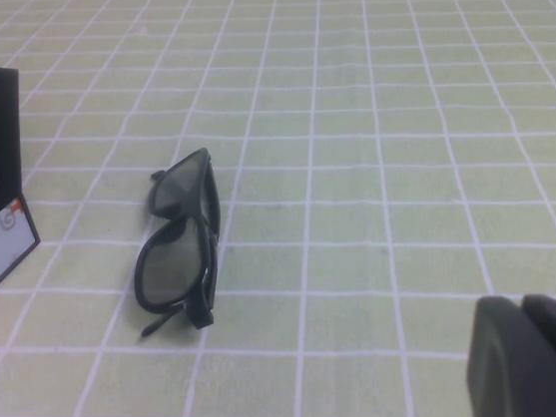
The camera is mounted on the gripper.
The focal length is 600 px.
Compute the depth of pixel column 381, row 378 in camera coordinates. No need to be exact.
11 inches
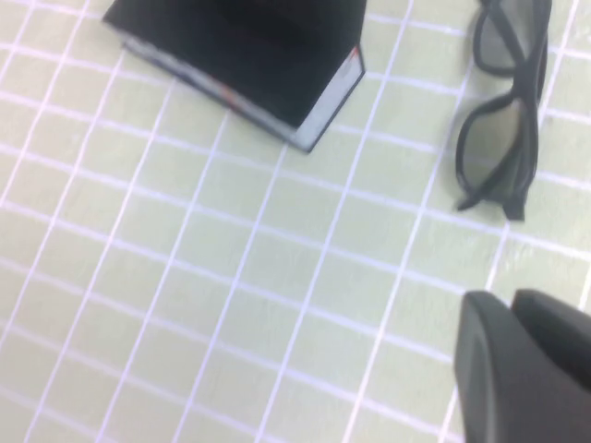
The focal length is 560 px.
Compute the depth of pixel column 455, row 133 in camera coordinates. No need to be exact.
14 inches
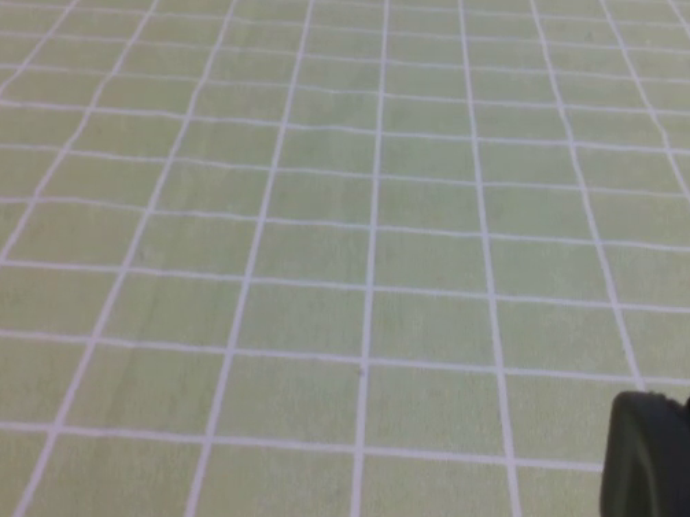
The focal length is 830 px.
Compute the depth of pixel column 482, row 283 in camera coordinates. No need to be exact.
13 inches
